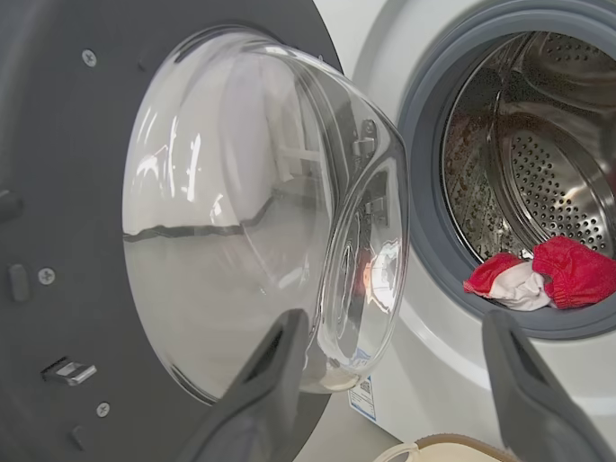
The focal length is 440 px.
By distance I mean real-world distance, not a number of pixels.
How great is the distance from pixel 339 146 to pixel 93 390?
0.683 feet

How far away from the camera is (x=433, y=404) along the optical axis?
1.893 ft

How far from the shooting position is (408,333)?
570mm

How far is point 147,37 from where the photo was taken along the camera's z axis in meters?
0.243

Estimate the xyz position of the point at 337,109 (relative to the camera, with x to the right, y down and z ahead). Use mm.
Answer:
(21, -87, 317)

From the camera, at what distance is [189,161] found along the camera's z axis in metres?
0.247

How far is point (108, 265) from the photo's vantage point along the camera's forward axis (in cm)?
22.3

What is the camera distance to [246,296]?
26.5 centimetres

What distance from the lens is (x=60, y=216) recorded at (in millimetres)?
205

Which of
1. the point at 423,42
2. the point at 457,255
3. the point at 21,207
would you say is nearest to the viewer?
the point at 21,207

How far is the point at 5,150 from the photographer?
0.190 m

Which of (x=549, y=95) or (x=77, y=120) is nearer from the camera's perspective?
(x=77, y=120)

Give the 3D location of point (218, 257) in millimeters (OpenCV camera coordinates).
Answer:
(-49, 15, 253)

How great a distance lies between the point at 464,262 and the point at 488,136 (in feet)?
0.936

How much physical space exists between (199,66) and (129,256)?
113 millimetres

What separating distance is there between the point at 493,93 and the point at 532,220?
9.05 inches

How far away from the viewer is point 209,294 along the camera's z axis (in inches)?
9.97

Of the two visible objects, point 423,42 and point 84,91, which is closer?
point 84,91

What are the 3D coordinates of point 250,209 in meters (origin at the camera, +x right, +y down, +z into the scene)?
(-0.033, -0.012, 0.265)

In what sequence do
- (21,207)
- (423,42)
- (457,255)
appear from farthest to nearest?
(457,255)
(423,42)
(21,207)

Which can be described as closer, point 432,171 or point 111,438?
point 111,438

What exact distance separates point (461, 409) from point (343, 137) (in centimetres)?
40.6

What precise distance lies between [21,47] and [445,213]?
0.477 meters
